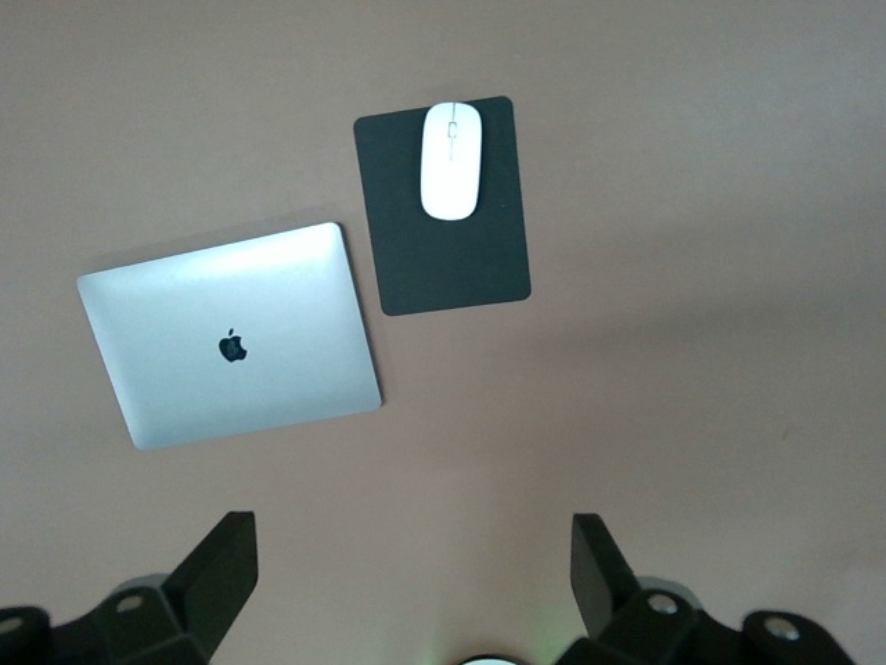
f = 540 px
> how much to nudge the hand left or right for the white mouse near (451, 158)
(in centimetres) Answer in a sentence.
Measured sideways from the fingers, the position of the white mouse near (451, 158) is 1.4 centimetres right.
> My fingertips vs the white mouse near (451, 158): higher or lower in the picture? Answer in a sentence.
The fingertips are lower in the picture.
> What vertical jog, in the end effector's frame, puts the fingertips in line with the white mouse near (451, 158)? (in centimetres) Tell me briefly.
Move the gripper 20.7 centimetres up.
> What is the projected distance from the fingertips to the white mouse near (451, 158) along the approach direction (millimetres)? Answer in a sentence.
Along the gripper's pointing direction, the white mouse near (451, 158) lies ahead of the fingertips by 387 millimetres.
